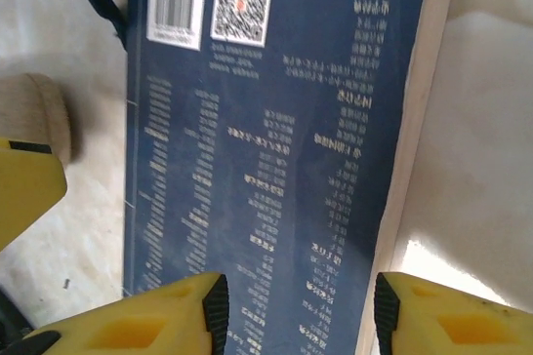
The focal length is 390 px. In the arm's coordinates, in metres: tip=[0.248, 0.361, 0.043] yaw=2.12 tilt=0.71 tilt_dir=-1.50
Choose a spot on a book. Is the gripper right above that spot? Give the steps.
Book: pixel (285, 32)
Spot straight below the gripper: (346, 260)
Offset right in the picture ≈ -0.022 m
Offset up in the picture ≈ 0.065 m
Picture right, in the arm's axes = (cos(yaw), sin(yaw)) = (cos(2.12), sin(2.12)) = (-0.522, 0.853)
Picture up, in the arm's axes = (-sin(yaw), cos(yaw)) = (-0.853, -0.522)
Move = offset right × picture right + offset up × picture up = -0.022 × (-0.522, 0.853) + 0.065 × (-0.853, -0.522) = (-0.044, -0.053) m
Goal = tip + move = (0.248, 0.361) + (-0.044, -0.053) = (0.204, 0.308) m
Distance to move = √((-0.044)² + (-0.053)²) = 0.069 m
Lined up (within 0.02 m)? 0.069 ≥ 0.02, so no
